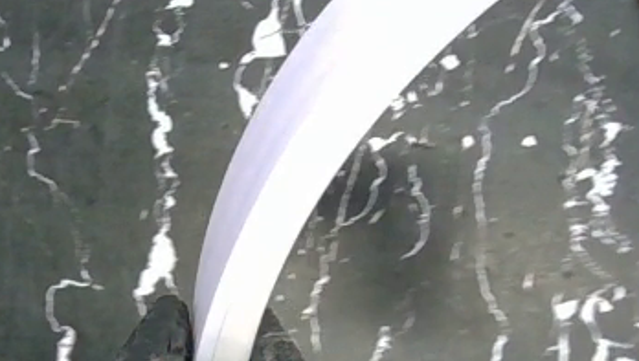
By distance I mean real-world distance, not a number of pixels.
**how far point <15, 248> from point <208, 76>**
Roughly 112 mm.

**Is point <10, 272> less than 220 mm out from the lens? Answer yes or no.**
No.

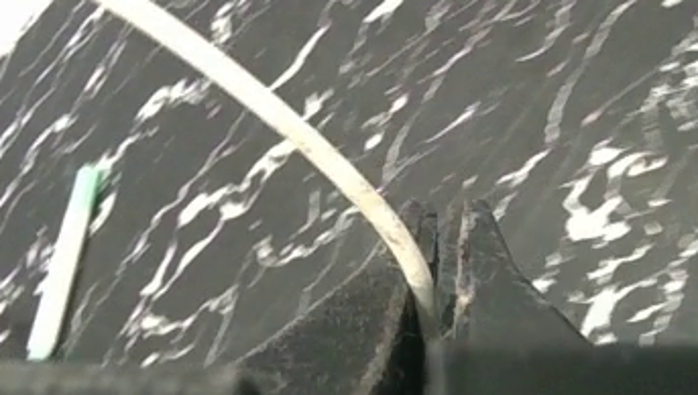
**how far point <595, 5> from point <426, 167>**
Roughly 109 mm.

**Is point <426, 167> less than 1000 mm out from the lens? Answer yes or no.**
Yes.

